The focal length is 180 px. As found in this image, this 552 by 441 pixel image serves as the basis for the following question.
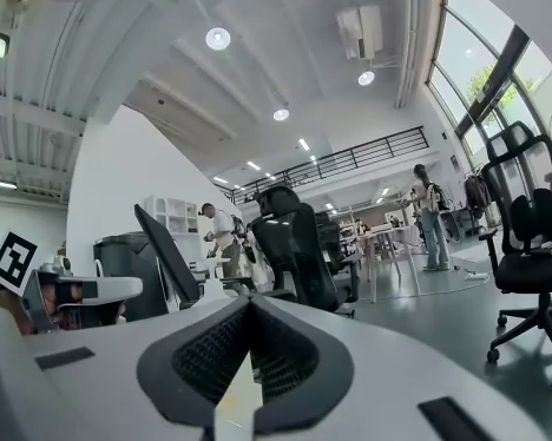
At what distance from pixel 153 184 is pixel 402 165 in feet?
20.760

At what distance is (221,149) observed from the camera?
7621 mm

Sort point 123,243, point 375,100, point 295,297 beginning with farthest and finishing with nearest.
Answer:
point 375,100, point 123,243, point 295,297

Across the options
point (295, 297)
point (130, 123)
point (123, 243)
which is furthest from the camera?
point (130, 123)

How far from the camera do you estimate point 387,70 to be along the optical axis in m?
4.081

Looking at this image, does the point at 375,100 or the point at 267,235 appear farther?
the point at 375,100

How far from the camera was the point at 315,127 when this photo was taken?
6.060 meters

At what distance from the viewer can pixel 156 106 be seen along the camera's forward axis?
4770 millimetres

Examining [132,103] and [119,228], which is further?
[132,103]

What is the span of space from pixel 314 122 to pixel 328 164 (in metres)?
1.681

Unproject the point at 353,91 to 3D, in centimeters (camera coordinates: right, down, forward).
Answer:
(284.0, -447.8, 529.8)

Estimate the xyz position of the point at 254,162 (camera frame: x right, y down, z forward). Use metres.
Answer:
(-0.900, -2.492, 7.341)

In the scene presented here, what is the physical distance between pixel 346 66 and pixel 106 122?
6.147 metres

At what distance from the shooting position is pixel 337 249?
2222 mm

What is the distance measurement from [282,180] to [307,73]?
155.87 inches

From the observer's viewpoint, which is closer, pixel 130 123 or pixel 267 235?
pixel 267 235

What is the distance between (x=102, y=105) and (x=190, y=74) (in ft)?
15.259

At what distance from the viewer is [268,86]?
17.177ft

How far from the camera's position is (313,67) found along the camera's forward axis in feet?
14.490

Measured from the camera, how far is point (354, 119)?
5446 mm

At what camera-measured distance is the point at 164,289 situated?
130.6 cm

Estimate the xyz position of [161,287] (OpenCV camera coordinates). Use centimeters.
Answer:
(-95.8, 58.0, 128.5)

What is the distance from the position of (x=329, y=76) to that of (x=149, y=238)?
6609 millimetres
